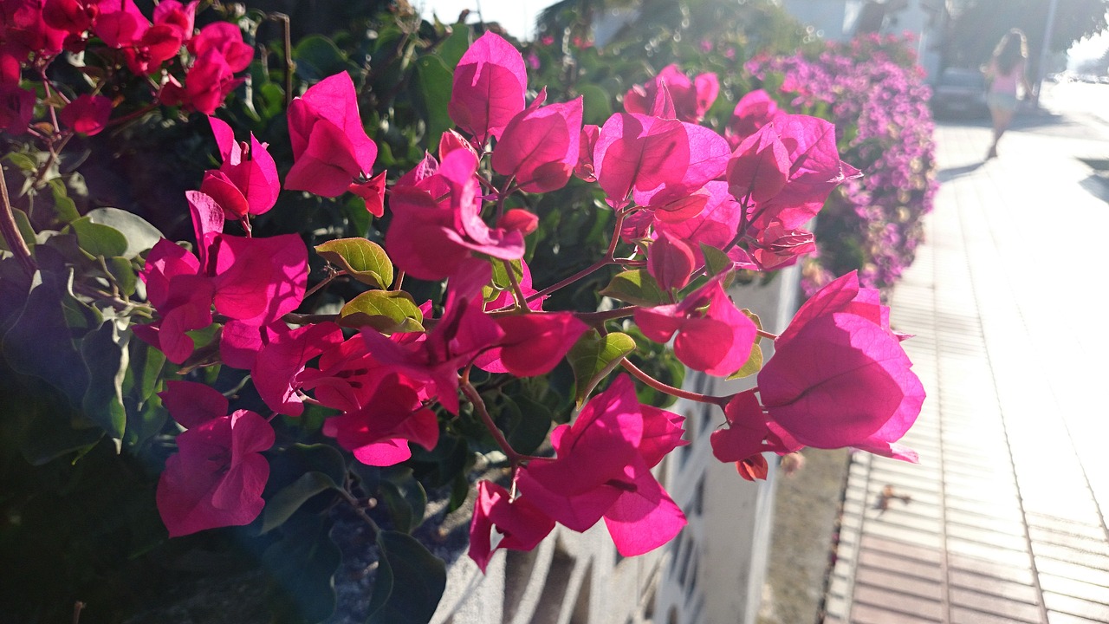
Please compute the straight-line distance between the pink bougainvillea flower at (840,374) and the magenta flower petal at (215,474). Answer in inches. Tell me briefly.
8 inches
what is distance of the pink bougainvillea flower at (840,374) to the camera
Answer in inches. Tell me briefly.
10 inches from the camera.
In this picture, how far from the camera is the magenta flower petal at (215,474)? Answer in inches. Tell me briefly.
I'd estimate 11 inches.
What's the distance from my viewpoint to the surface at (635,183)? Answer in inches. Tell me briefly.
11 inches from the camera.
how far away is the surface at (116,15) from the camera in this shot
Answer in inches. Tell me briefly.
The depth is 15 inches.
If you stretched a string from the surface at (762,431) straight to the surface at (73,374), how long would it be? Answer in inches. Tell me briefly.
Roughly 10 inches.
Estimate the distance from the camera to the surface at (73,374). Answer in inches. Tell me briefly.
About 13 inches from the camera.
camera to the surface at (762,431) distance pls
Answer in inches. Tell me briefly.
Close to 10 inches.
